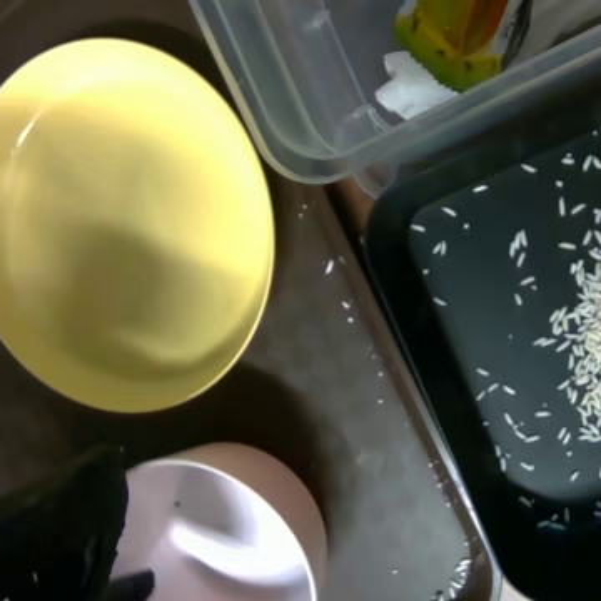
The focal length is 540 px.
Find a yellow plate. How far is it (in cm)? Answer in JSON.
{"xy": [116, 217], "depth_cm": 28.7}
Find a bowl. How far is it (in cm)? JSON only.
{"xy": [224, 533], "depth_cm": 29.2}
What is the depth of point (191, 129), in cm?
26.8
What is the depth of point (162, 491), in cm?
27.0
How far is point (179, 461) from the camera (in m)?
0.243
